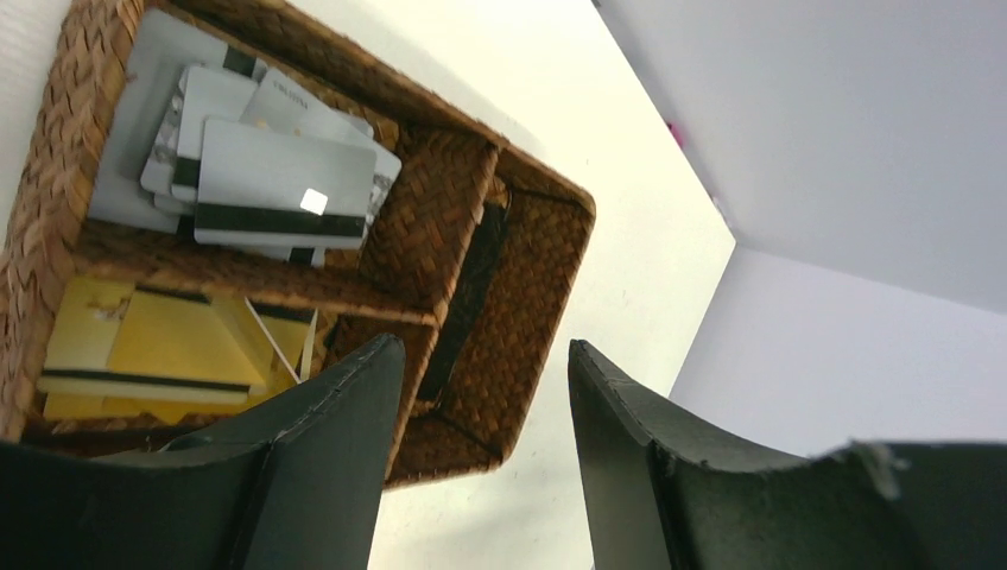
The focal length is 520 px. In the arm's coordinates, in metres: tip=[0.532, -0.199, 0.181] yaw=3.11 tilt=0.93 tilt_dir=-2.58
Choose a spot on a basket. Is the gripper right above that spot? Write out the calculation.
Basket: at (456, 171)
Spot straight below the gripper: (259, 239)
Offset right in the image ≈ 0.087 m
Offset up in the image ≈ 0.025 m
Image right, in the arm's axes = (cos(yaw), sin(yaw)) = (cos(3.11), sin(3.11)) = (-1.000, 0.032)
Image up, in the arm's axes = (-sin(yaw), cos(yaw)) = (-0.032, -1.000)
Move = offset right · image right + offset up · image up = 0.087 · (-1.000, 0.032) + 0.025 · (-0.032, -1.000) = (-0.088, -0.022) m
New position = tip + move = (0.532, -0.199) + (-0.088, -0.022) = (0.444, -0.221) m
Length of the move = √((-0.088)² + (-0.022)²) = 0.091 m
Lined up (within 0.02 m)? 0.091 ≥ 0.02, so no
